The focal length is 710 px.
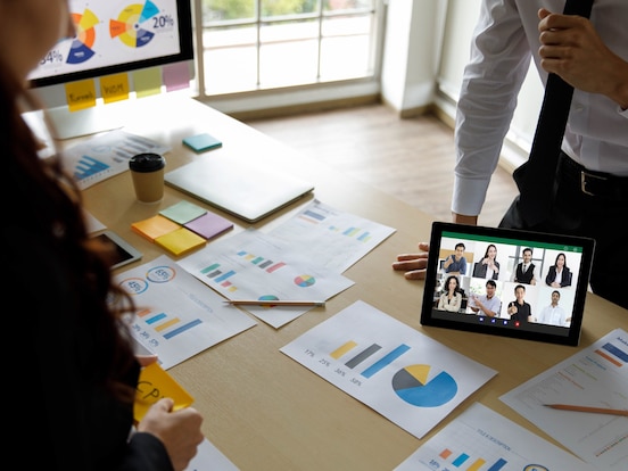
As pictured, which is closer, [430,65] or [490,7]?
[490,7]

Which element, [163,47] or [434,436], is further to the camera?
[163,47]

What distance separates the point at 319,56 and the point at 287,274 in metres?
2.87

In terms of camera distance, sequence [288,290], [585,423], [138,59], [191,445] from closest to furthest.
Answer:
[191,445] < [585,423] < [288,290] < [138,59]

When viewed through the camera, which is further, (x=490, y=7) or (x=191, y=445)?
(x=490, y=7)

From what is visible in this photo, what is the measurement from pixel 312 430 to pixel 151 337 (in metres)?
0.35

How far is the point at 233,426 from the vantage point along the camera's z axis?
107 cm

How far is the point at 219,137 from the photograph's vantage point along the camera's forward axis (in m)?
1.93

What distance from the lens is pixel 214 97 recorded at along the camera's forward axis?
12.5ft

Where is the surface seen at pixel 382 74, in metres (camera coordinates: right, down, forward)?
(0.41, -0.96, 4.20)

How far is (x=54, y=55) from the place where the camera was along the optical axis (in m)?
1.73

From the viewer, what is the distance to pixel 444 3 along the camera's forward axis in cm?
380

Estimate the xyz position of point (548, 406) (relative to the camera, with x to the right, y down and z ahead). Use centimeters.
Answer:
(38, 28, 113)

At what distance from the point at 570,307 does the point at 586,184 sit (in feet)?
1.31

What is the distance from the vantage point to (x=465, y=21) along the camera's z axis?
371 centimetres

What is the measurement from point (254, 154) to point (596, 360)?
1.00 m

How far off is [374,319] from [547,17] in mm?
634

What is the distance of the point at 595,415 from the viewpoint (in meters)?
1.13

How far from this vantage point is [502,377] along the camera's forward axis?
1193 mm

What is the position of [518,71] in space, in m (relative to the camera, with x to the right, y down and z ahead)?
(0.47, -0.38, 1.61)

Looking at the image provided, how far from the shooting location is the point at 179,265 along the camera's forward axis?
4.72 feet

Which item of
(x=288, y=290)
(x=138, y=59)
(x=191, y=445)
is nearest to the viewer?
(x=191, y=445)

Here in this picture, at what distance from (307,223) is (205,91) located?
95.9 inches
